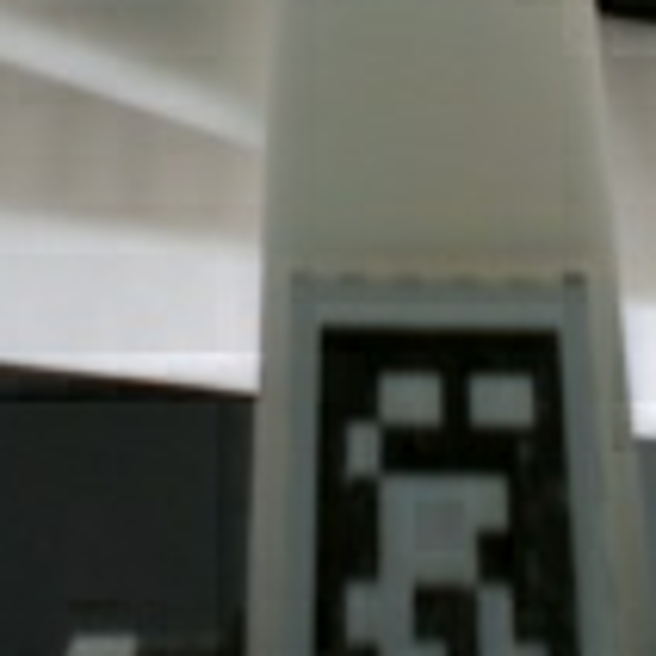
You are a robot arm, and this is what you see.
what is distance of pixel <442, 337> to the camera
approx. 7.8 cm

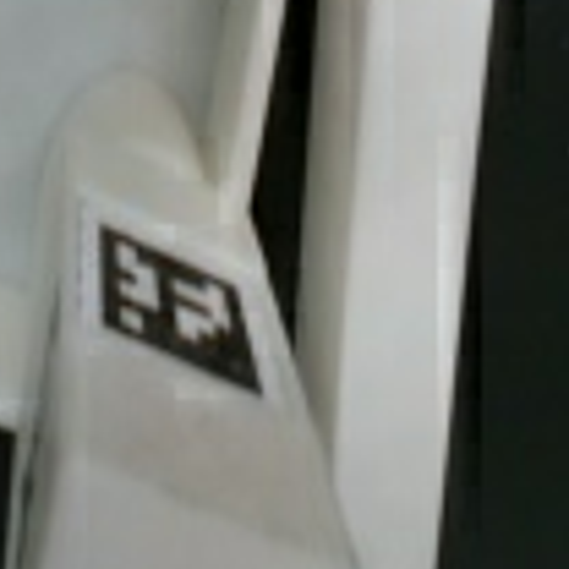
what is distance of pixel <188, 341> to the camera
approx. 10.2 cm

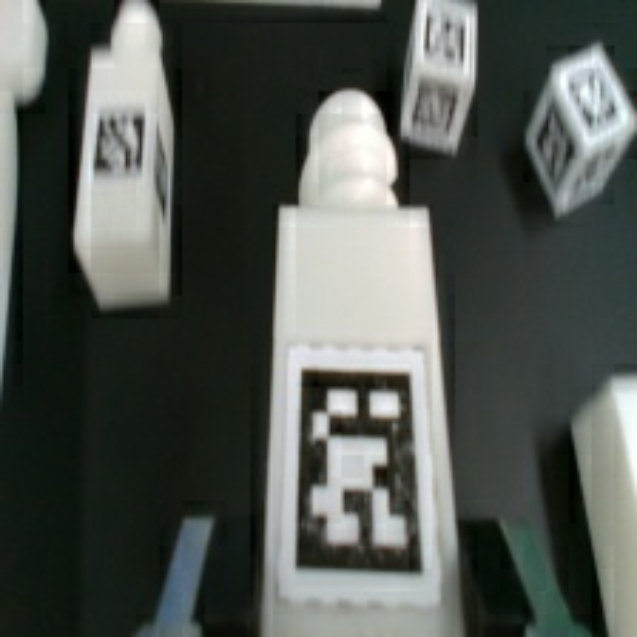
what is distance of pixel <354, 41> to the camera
approx. 25.2 cm

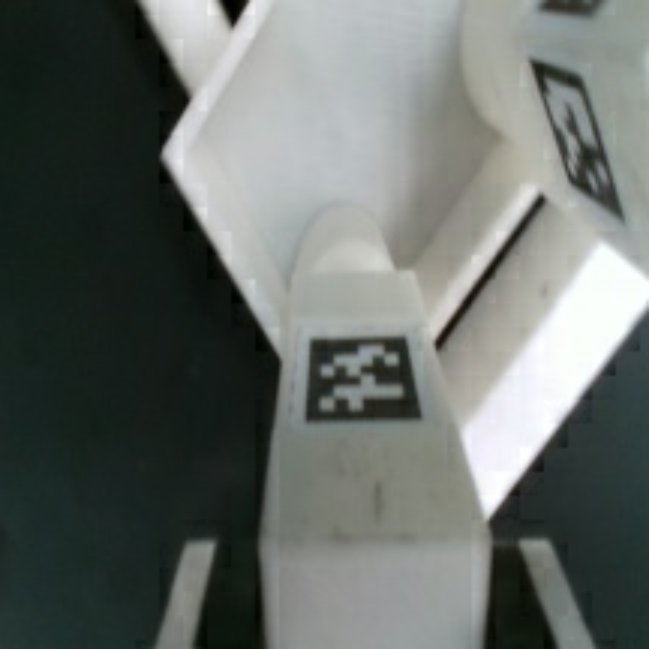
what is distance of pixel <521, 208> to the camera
approx. 13.4 cm

